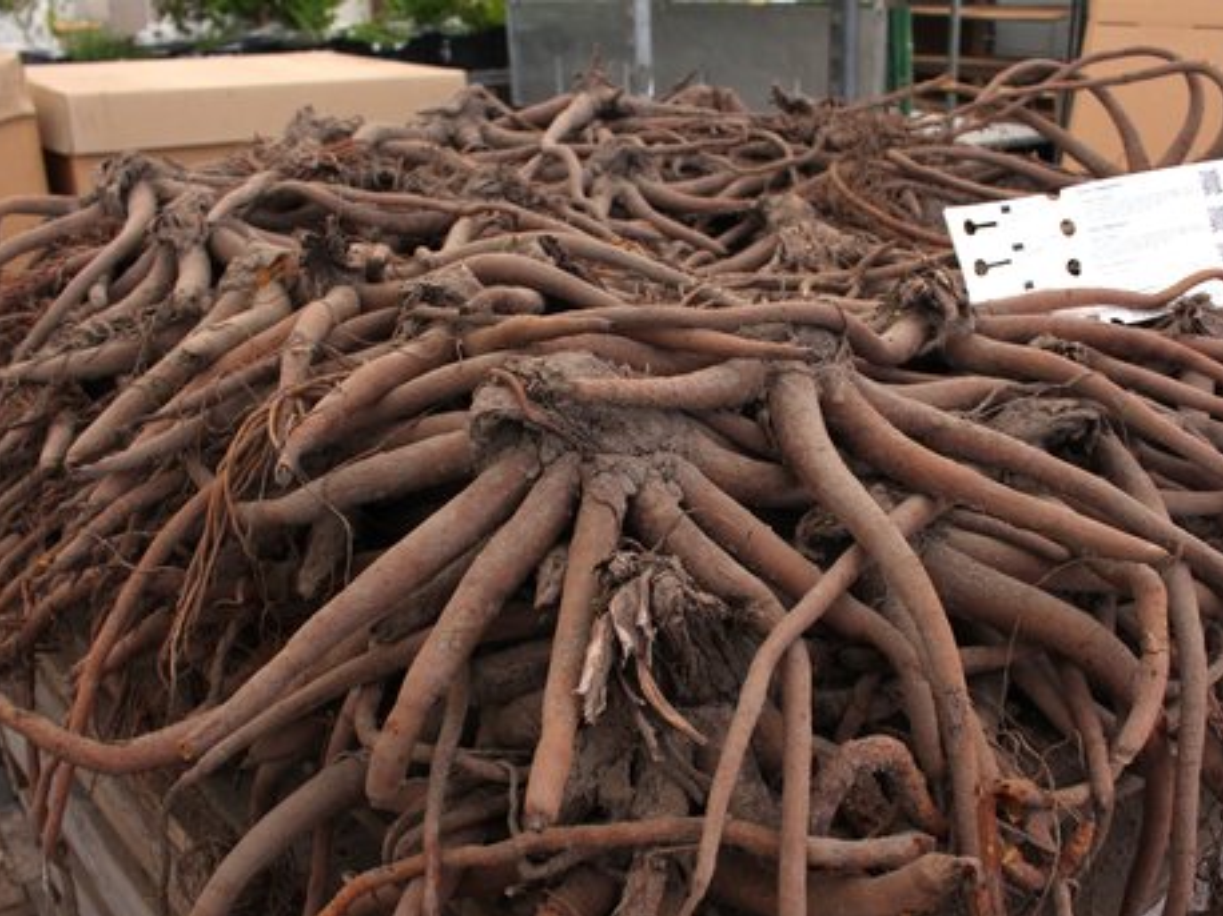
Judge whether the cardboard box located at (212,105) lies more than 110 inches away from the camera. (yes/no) No.
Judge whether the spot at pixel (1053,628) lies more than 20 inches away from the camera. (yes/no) Yes.
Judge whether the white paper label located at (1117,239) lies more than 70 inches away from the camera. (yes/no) No.
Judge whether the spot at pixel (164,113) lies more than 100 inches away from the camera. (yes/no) No.
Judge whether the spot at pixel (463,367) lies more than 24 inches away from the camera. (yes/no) Yes.
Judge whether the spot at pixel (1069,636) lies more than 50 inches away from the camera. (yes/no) No.
